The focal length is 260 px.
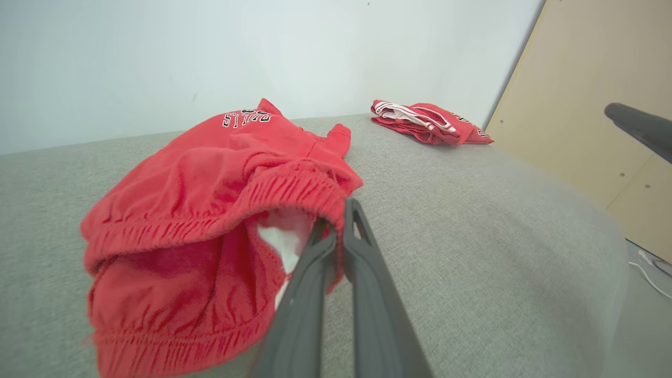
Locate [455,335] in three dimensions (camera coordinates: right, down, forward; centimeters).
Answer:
(8.2, 9.2, 17.1)

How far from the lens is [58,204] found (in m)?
0.177

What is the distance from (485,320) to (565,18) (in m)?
1.230

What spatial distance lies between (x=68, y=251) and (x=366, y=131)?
376mm

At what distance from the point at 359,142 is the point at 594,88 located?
1.021m

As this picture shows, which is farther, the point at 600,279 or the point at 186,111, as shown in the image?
the point at 186,111

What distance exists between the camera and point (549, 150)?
0.986m

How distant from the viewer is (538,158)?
1.027 metres

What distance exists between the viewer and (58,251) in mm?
149

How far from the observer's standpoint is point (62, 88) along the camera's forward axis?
0.353 metres

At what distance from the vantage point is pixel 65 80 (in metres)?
0.351

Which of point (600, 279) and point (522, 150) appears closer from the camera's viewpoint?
point (600, 279)

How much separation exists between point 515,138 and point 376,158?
3.514 feet

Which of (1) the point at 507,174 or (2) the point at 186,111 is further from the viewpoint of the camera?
(2) the point at 186,111

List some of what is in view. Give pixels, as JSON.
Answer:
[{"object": "white inner label", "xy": [283, 238]}]

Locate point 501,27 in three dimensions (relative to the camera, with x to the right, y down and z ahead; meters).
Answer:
(0.591, -0.616, 0.871)

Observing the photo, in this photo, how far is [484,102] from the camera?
108.7 centimetres

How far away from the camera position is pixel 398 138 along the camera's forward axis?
42.0cm
